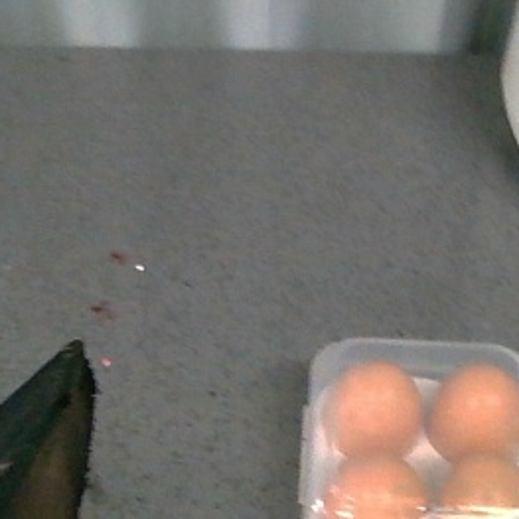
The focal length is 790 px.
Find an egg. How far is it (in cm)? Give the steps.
Position in the image: (375, 494)
Opposite edges: (322, 511), (425, 511)
Apparent span = 425 - 322 = 103 px
Actual span ~ 3.8 cm
Depth = focal length * actual span / apparent span = 790 * 3.8 / 103 = 29.1 cm
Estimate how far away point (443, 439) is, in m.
0.328
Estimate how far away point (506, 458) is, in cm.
31.4
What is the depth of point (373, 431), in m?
0.324
